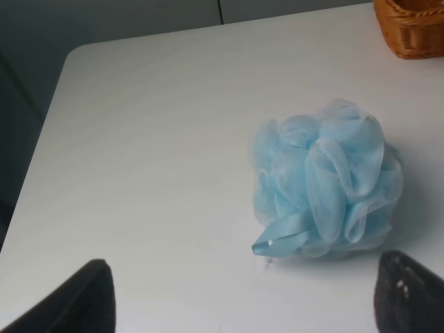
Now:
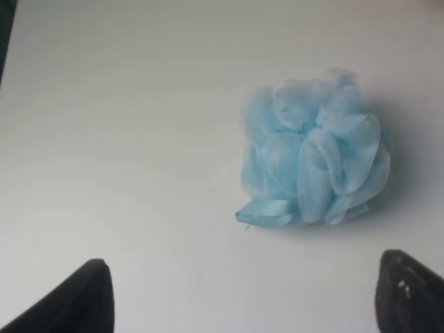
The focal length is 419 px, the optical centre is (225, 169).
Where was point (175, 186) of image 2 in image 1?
[189, 234]
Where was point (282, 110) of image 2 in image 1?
[286, 131]
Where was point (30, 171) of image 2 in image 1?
[46, 231]
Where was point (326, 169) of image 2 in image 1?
[334, 171]
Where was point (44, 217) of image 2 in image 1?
[55, 273]
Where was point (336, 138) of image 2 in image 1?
[340, 143]
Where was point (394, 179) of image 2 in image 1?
[416, 213]
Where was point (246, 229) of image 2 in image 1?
[264, 272]
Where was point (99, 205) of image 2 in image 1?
[111, 257]
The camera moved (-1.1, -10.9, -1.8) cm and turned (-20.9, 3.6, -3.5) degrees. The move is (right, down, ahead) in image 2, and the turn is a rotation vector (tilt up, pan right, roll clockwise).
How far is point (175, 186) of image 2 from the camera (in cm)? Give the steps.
In image 1: (189, 234)
Lens distortion: small
With the camera's turn undone = (189, 234) rotated by (20.9, -3.6, 3.5) degrees = (162, 76)
Disparity in y = 76 - 186 = -110 px
Pixels from centre = 76 - 169 = -93 px
Depth = (focal length * move down - pixels from centre * move ahead) / disparity = (419 * (-10.9) - (-93) * (-1.8)) / (-110) = (-4567.1 - 167.4) / (-110) = -4734.5 / (-110) = 43.0 cm
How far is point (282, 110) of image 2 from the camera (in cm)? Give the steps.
In image 1: (286, 131)
Lens distortion: small
With the camera's turn undone = (286, 131) rotated by (20.9, -3.6, 3.5) degrees = (272, -31)
Disparity in y = -31 - 110 = -141 px
Pixels from centre = -31 - 169 = -200 px
Depth = (focal length * move down - pixels from centre * move ahead) / disparity = (419 * (-10.9) - (-200) * (-1.8)) / (-141) = (-4567.1 - 360) / (-141) = -4927.1 / (-141) = 34.9 cm
